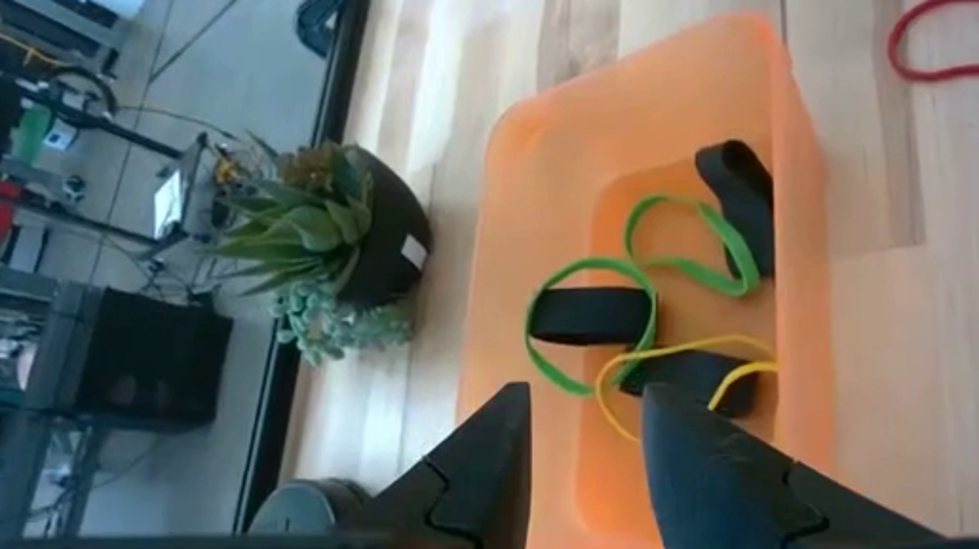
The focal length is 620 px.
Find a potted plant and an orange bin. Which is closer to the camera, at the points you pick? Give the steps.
Potted plant: at (329, 232), depth ≈ 31.4 cm
Orange bin: at (595, 143), depth ≈ 28.0 cm
Depths: 28.0 < 31.4
Closer: orange bin
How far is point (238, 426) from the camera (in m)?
2.293
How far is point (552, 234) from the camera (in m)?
0.295
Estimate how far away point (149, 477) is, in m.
2.689
